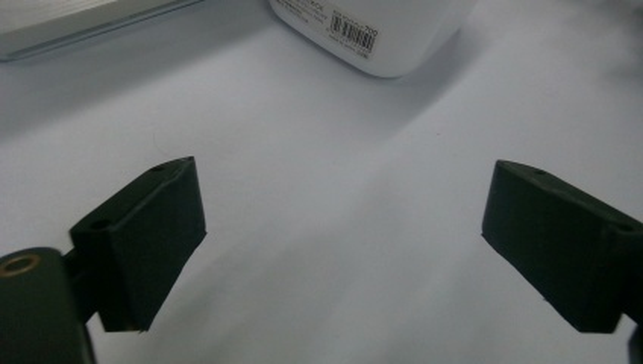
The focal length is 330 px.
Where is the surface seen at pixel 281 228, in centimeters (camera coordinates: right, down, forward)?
(-1.6, 1.9, 13.4)

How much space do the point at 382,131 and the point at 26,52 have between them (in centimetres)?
17.7

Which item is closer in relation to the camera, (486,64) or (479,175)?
(479,175)

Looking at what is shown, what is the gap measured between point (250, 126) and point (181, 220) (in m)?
0.082

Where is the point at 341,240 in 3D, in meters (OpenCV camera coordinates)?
(0.008, 0.024, 0.135)

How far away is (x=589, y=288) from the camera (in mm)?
67

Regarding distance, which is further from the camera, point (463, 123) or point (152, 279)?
point (463, 123)

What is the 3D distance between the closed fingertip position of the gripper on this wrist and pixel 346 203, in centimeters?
3.3

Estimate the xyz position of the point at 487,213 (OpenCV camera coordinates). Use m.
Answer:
(0.049, 0.009, 0.096)

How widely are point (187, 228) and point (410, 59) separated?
0.144 metres

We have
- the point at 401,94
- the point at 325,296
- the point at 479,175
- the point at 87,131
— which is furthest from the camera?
the point at 401,94

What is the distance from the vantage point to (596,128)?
7.82 inches

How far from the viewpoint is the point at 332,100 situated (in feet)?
0.576

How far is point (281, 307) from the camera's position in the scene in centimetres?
11.8

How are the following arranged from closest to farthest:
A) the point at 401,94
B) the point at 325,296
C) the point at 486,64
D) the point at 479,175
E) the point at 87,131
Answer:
1. the point at 325,296
2. the point at 87,131
3. the point at 479,175
4. the point at 401,94
5. the point at 486,64

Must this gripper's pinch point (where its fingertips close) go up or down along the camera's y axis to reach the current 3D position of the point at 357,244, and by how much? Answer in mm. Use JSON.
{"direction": "down", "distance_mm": 24}

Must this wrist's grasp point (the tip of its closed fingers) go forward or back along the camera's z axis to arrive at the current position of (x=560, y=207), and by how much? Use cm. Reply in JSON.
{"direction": "back", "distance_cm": 3.8}

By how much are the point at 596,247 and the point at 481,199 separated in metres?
0.095

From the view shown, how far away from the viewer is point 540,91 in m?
0.209

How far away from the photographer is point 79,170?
0.133 meters

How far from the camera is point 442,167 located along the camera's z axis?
0.535 feet

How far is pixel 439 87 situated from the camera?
0.195 metres

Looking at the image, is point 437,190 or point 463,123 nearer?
point 437,190

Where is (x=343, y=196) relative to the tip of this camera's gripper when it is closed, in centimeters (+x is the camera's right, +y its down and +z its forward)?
(0.0, 0.4, 3.4)

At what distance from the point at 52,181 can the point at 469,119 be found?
201 millimetres

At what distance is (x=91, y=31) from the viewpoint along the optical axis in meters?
0.170

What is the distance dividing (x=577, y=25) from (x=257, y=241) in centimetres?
30.4
